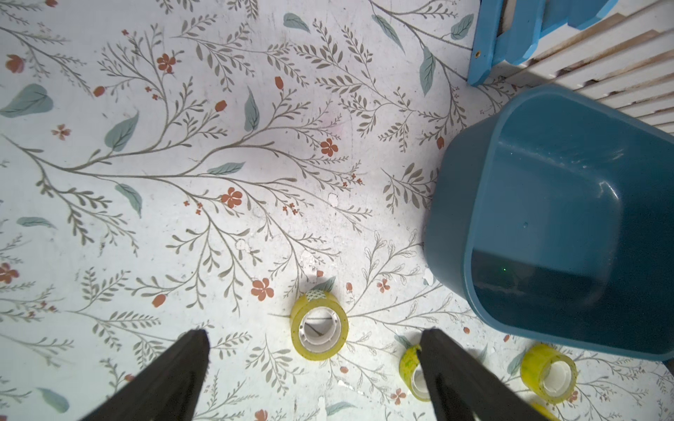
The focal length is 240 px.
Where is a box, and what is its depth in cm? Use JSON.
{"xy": [546, 218], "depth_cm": 24.2}
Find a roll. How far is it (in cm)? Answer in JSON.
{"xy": [317, 304], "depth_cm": 19.2}
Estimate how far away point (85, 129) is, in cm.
17.3
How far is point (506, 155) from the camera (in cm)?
23.4
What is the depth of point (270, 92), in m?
0.19
